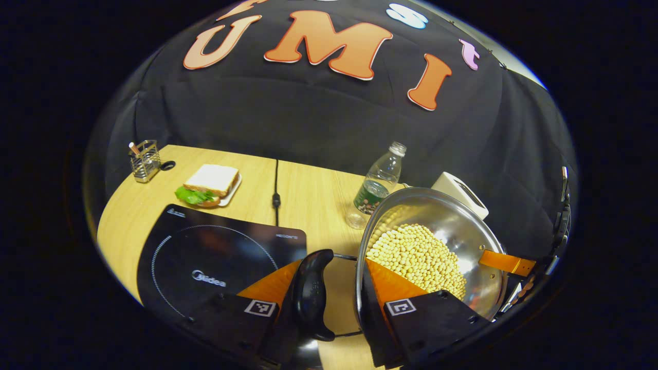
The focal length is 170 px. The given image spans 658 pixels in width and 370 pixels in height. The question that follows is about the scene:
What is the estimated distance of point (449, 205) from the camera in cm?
21.2

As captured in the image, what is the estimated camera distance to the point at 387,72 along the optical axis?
1.279ft

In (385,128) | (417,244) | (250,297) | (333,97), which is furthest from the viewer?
(385,128)

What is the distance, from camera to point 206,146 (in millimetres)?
498

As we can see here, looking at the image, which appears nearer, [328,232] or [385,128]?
[328,232]

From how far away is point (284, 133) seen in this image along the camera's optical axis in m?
0.52

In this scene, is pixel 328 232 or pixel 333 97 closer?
pixel 328 232

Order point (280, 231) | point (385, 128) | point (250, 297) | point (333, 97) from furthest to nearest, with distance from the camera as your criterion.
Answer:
point (385, 128), point (333, 97), point (280, 231), point (250, 297)

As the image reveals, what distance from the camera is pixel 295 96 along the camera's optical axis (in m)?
0.44

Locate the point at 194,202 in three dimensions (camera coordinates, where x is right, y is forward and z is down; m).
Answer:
(-0.274, 0.252, 0.037)

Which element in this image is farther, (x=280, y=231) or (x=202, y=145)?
(x=202, y=145)

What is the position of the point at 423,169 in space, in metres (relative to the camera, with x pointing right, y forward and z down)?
(0.465, 0.704, -0.095)

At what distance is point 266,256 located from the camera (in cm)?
21.6

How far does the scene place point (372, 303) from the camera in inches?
2.68

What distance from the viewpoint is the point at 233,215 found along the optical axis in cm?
30.1

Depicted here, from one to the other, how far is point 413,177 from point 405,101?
42.1cm

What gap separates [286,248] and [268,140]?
0.44m

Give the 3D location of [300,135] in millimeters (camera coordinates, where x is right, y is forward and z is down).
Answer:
(-95, 537, -198)

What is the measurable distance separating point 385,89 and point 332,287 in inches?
24.79

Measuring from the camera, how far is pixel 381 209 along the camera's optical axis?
155 mm

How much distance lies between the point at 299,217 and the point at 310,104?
0.39 m

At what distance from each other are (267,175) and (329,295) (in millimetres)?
386

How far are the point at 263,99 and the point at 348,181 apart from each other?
0.43m
